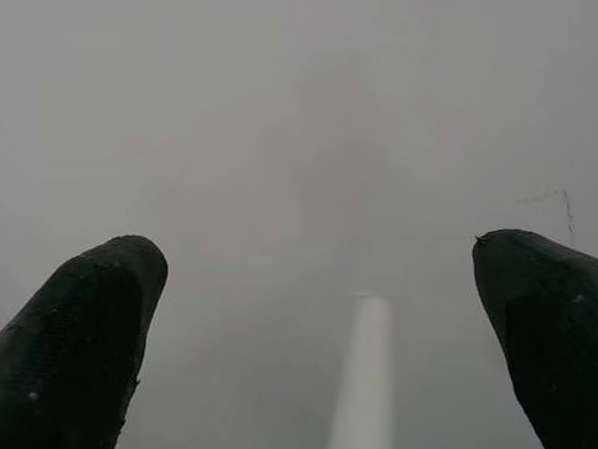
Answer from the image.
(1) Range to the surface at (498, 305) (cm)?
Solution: 9.2 cm.
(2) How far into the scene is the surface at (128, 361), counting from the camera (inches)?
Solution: 3.2 in.
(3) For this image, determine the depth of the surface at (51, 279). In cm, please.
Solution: 7.5 cm.
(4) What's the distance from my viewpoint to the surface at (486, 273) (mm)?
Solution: 97 mm.
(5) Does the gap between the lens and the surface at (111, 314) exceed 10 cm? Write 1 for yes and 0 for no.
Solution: 0
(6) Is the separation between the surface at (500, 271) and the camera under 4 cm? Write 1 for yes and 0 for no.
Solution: 0
